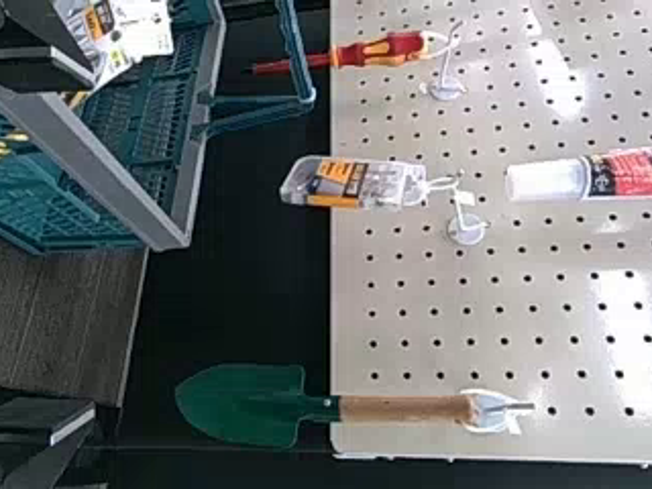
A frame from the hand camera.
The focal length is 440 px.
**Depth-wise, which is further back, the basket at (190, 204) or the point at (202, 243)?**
point at (202, 243)

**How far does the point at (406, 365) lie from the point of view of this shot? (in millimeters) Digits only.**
435

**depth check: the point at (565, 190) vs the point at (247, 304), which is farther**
point at (247, 304)

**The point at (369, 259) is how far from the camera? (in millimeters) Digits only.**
486

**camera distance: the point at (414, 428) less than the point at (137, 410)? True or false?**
True.

